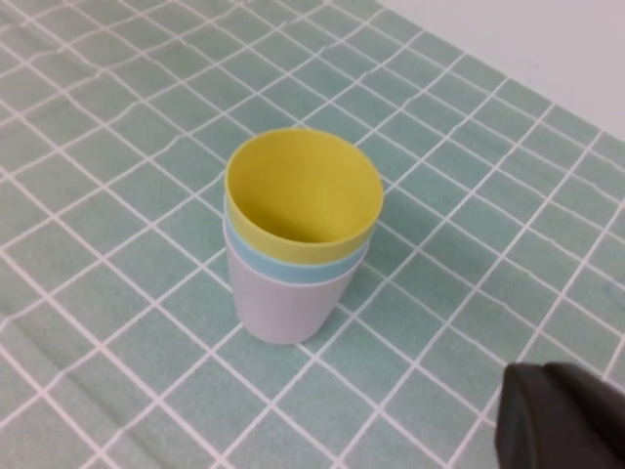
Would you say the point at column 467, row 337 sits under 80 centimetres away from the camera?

Yes.

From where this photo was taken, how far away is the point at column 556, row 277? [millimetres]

429 millimetres.

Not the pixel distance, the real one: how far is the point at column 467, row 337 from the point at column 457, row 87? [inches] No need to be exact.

10 inches.

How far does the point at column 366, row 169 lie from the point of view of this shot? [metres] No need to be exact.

0.29 metres.

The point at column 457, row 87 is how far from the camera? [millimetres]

549 millimetres.

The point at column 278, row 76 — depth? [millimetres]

516 millimetres.

